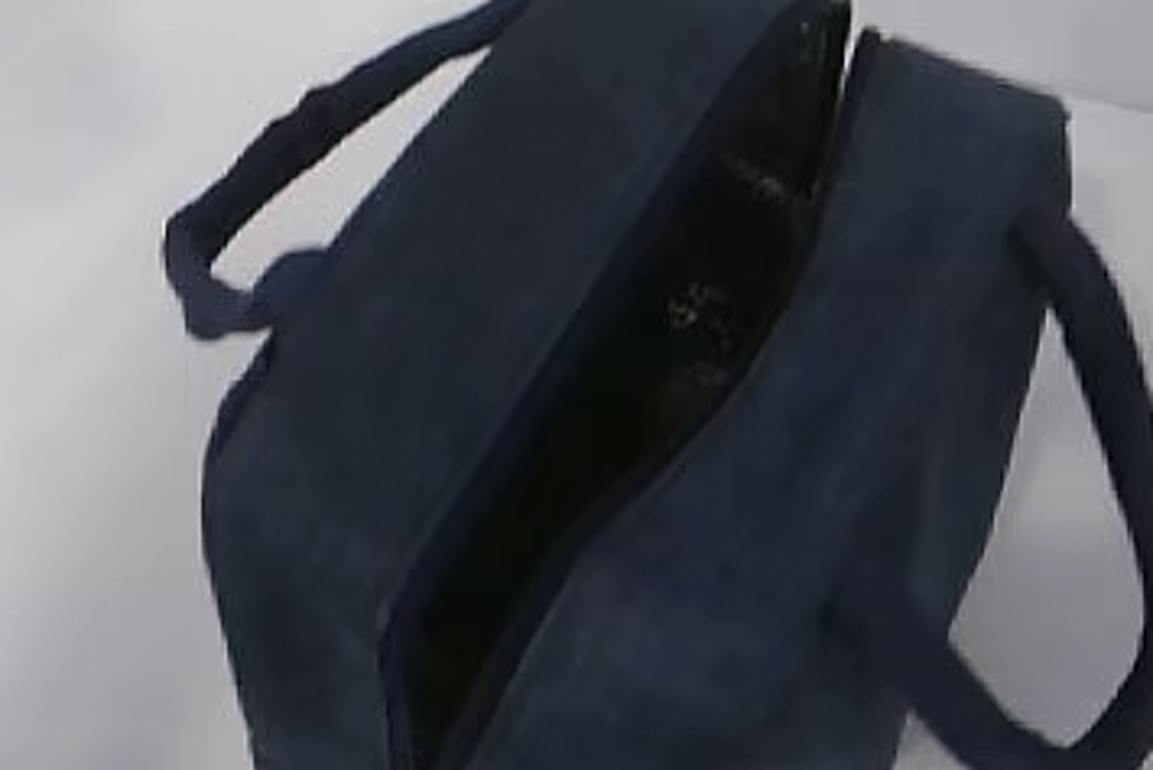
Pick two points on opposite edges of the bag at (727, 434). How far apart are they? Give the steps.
Actual size ≈ 21.9 cm
Endpoints: (217, 594), (1122, 311)
Apparent size = sqrt((1122 - 217)^2 + (594 - 311)^2) = 948 px
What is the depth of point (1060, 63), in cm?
63.6
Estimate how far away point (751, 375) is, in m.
0.347
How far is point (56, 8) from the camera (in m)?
0.734
